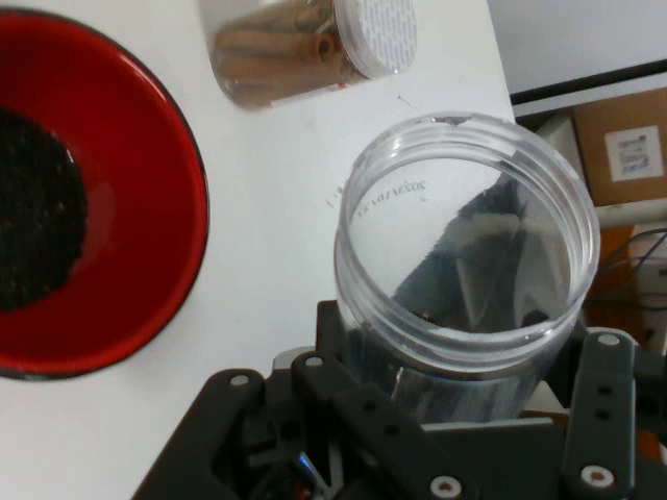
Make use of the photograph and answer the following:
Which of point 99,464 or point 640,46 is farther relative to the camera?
point 640,46

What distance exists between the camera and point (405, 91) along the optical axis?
611 millimetres

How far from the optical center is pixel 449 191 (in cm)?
19.5

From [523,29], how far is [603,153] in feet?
1.190

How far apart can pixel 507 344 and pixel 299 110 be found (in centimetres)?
36.1

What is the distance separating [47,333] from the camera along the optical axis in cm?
27.7

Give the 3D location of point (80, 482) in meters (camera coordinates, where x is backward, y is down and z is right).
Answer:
(-0.323, 0.119, -0.129)

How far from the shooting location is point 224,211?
0.413m

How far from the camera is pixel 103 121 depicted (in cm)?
31.4

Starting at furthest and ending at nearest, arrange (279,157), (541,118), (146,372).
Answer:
1. (541,118)
2. (279,157)
3. (146,372)

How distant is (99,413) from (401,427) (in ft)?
0.884

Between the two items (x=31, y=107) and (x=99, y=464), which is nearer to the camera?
(x=31, y=107)

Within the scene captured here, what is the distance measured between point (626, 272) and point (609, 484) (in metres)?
1.248

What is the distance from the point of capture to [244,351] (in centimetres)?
41.8

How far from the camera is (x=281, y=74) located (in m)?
0.389

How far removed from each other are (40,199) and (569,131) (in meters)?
1.195

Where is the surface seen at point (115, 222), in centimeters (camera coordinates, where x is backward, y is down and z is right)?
(-33.2, -1.4, -11.5)

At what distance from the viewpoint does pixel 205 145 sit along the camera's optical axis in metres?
0.405

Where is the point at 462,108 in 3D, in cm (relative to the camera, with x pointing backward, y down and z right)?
(-70.4, -15.7, 14.2)

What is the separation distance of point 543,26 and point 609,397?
3.548 feet

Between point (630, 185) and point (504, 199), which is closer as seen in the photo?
point (504, 199)

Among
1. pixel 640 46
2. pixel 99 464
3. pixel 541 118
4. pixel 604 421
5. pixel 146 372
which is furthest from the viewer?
pixel 541 118

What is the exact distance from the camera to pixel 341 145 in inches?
20.48
